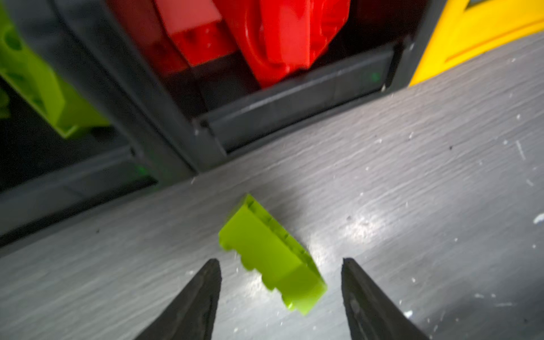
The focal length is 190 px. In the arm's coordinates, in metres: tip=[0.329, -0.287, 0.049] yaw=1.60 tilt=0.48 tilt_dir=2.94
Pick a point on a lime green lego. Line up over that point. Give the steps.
Lime green lego: at (271, 253)
Spot straight below the gripper: (275, 265)
Offset right in the image ~ -0.002 m
Offset up in the image ~ 0.006 m
Image right, in the arm's axes = (cos(yaw), sin(yaw)) = (cos(1.60), sin(1.60)) = (-0.029, 1.000)
Image up, in the arm's axes = (-sin(yaw), cos(yaw)) = (-1.000, -0.029)
Move = offset right * image right + offset up * image up = -0.002 * (-0.029, 1.000) + 0.006 * (-1.000, -0.029) = (-0.006, -0.002) m
Goal = tip + move = (0.329, -0.287) + (-0.006, -0.002) = (0.323, -0.289) m
Distance to move = sqrt((-0.006)**2 + (-0.002)**2) = 0.006 m
Lined up before the move (within 0.02 m)? 0.006 < 0.02, so yes
